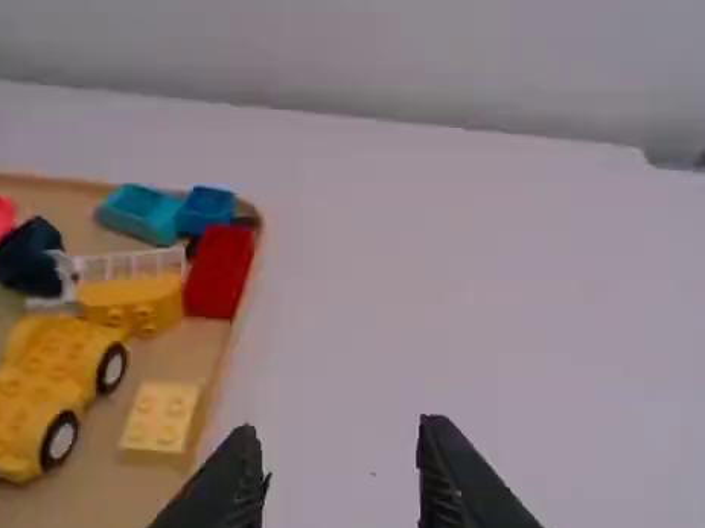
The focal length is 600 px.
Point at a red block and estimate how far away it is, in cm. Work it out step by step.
Pixel: (218, 271)
Edge pixels: (191, 263), (247, 278)
Size in the image = sqrt((247 - 191)**2 + (278 - 263)**2) = 58 px
Physical size ~ 3.7 cm
Distance = focal length * physical size / size in the image = 600 * 3.7 / 58 = 38.3 cm
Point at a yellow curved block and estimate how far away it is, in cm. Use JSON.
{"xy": [131, 302], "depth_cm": 34.8}
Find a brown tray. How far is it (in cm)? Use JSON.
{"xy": [116, 513], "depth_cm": 28.9}
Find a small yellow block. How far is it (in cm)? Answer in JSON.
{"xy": [162, 419], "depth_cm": 30.8}
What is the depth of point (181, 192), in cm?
45.0
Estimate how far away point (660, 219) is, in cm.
47.6
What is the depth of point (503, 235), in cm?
45.4
